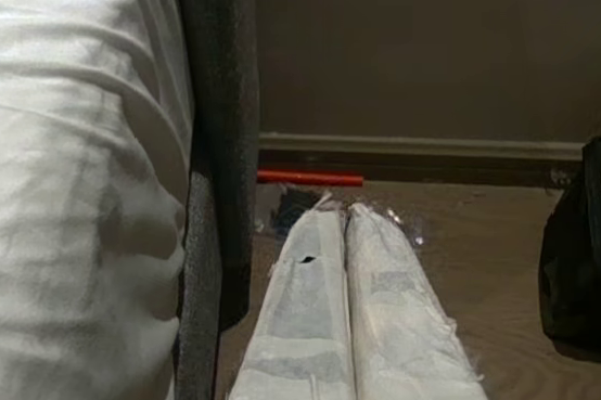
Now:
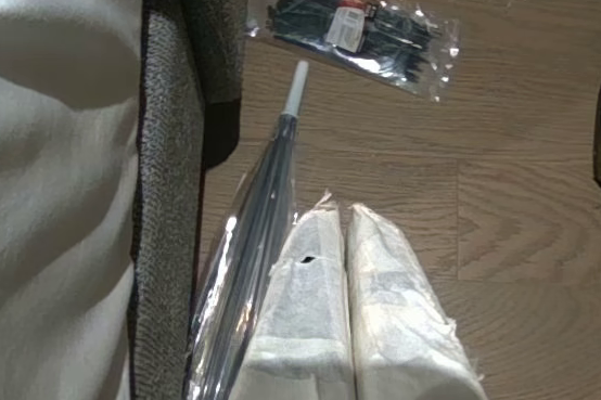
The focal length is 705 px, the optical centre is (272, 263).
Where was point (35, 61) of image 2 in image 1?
[144, 132]
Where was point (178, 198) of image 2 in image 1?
[205, 309]
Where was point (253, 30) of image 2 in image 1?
[259, 228]
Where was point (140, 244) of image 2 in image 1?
[182, 310]
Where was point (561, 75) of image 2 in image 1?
[506, 255]
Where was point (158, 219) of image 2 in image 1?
[194, 304]
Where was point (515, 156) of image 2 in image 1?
[476, 316]
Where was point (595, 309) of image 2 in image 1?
out of view
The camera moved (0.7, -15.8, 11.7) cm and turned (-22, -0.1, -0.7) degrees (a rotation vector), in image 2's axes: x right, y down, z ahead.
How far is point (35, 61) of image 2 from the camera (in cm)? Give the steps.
Match in image 1: (144, 132)
Lens distortion: small
Without the rotation = (144, 132) rotated by (22, 0.1, 0.7) degrees = (128, -188)
Disparity in y = -188 - 61 = -249 px
Pixels from centre = -188 - 263 = -451 px
Depth = (focal length * move down - pixels from centre * move ahead) / disparity = (705 * (-15.8) - (-451) * 11.7) / (-249) = (-11139 - (-5276.7)) / (-249) = -5862.3 / (-249) = 23.5 cm
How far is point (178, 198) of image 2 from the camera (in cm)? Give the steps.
Match in image 1: (205, 309)
Lens distortion: small
Without the rotation = (205, 309) rotated by (22, 0.1, 0.7) degrees = (204, 29)
Disparity in y = 29 - 198 = -169 px
Pixels from centre = 29 - 263 = -234 px
Depth = (focal length * move down - pixels from centre * move ahead) / disparity = (705 * (-15.8) - (-234) * 11.7) / (-169) = (-11139 - (-2737.8)) / (-169) = -8401.2 / (-169) = 49.7 cm
